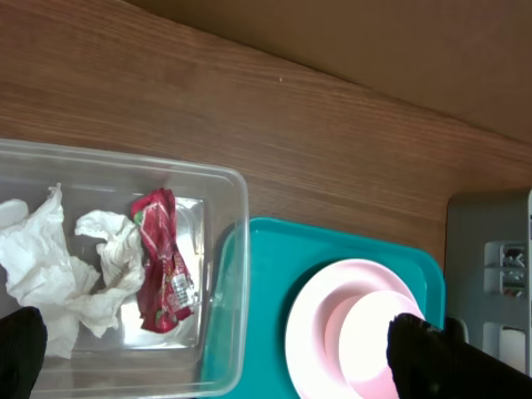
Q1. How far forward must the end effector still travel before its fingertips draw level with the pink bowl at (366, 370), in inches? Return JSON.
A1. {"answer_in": 7.4}

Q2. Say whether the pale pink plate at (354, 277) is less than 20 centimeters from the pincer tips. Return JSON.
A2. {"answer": false}

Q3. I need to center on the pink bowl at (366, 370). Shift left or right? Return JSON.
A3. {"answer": "right"}

